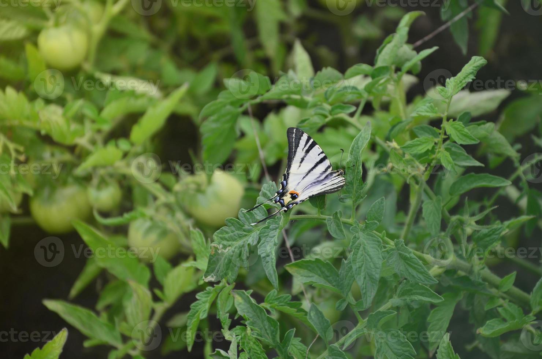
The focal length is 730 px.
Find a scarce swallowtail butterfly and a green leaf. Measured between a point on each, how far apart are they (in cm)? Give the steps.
Scarce swallowtail butterfly: at (304, 173), depth ≈ 46.3 cm
Green leaf: at (356, 164), depth ≈ 43.1 cm
Offset across the image ≈ 3.0 cm
Depth offset = 46.3 - 43.1 = 3.2 cm
Straight-line distance = √(offset across the image² + depth offset²) = √(3.0² + 3.2²) = 4.4 cm
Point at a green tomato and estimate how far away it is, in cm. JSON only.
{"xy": [213, 198], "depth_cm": 68.5}
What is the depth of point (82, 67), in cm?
79.9
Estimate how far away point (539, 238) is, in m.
0.837
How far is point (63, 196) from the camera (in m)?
0.717
